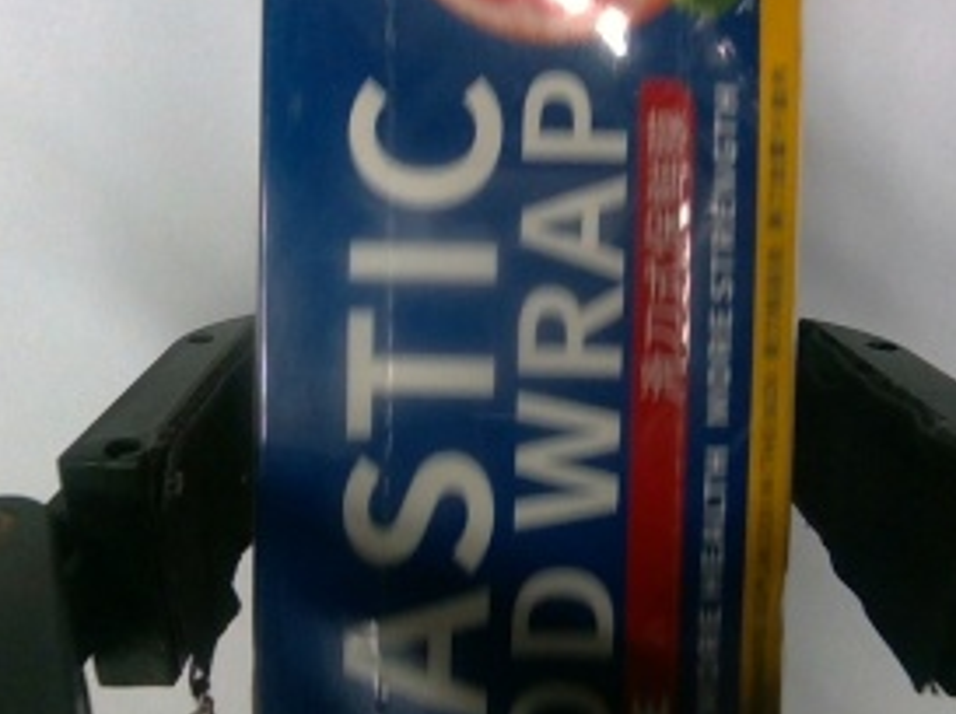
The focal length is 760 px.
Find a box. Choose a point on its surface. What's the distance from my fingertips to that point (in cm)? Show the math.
Where the fingertips would meet: pixel (510, 376), depth ~ 11.2 cm
Box: pixel (530, 96), depth ~ 6.9 cm
Ahead = object depth - fingertip depth = 6.9 - 11.2 = -4.3 cm
Right of the fingertips ~ -0.2 cm
Down from the fingertips ~ -2.8 cm
Total distance = sqrt(ahead**2 + right**2 + down**2) = sqrt((-4.3)**2 + (-0.2)**2 + (-2.8)**2) = 5.1 cm
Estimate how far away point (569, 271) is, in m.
0.069
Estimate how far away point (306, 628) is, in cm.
6.6
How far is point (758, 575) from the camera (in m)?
0.071
